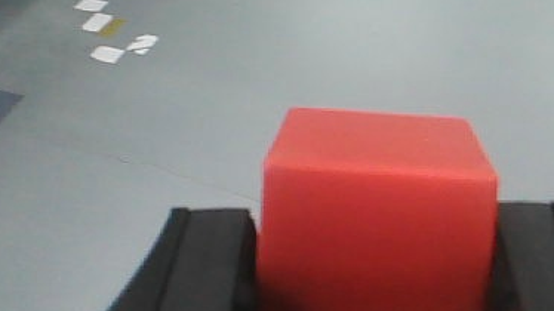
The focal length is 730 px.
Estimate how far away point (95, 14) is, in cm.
178.4
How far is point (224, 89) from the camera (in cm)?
153.7
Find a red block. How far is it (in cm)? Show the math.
Pixel: (379, 261)
Edges: (256, 242), (493, 258)
Size in pixels = √((493 − 256)² + (258 − 242)²) = 238 px
Real size ≈ 3.6 cm
Depth = focal length × real size / size in pixels = 730 × 3.6 / 238 = 11.0 cm
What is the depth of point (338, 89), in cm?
151.0
